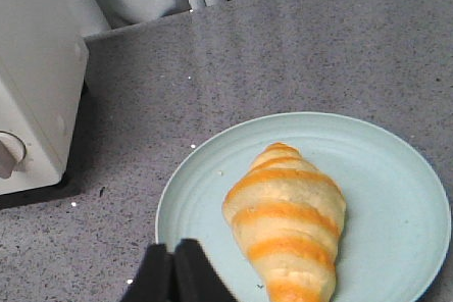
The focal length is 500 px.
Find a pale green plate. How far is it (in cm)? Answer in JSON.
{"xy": [398, 225], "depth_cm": 34.8}
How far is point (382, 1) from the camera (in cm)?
56.1
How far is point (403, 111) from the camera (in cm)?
43.0
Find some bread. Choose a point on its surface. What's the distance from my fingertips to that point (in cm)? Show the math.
Where the fingertips would meet: at (179, 279), depth ≈ 11.7 cm
Bread: at (285, 209), depth ≈ 32.9 cm
Forward = object depth - fingertip depth = 32.9 - 11.7 = 21.2 cm
Right of the fingertips ≈ 7.1 cm
Down from the fingertips ≈ 1.2 cm
Distance = √(forward² + right² + down²) = √(21.2² + 7.1² + 1.2²) = 22.4 cm
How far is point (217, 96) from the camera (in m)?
0.514
